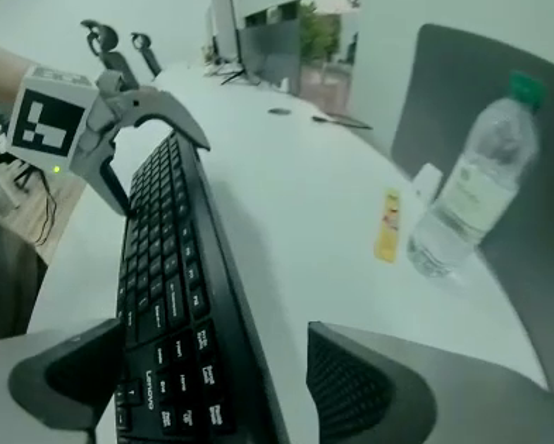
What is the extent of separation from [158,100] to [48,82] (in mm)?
107

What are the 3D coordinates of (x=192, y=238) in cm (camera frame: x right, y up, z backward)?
(-5.4, -1.1, -12.9)

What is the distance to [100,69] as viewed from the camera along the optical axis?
1.923 metres

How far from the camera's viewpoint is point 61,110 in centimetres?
9.6

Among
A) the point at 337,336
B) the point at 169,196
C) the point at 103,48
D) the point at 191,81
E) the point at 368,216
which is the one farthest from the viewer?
the point at 191,81

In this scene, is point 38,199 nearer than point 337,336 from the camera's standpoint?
No

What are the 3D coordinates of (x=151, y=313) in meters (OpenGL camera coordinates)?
(-0.079, -0.062, -0.117)

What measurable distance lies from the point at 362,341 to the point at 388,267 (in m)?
0.199

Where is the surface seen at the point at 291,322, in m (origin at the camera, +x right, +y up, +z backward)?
(0.016, -0.093, -0.194)

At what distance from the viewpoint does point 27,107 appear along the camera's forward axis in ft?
0.239

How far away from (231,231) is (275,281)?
8.4cm

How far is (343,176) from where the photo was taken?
37.0 centimetres

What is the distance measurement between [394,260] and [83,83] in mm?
362

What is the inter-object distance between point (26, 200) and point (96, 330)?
8.950 ft

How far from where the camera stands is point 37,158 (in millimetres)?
99

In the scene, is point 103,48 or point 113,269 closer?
point 113,269

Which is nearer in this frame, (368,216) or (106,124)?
(106,124)

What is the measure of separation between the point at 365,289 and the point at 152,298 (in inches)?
8.17

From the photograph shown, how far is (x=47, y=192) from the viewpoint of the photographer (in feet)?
4.381

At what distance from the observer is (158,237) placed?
141 mm

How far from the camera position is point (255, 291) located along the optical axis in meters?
0.211

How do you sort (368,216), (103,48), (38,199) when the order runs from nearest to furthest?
1. (368,216)
2. (103,48)
3. (38,199)

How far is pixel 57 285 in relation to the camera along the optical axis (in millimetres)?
164
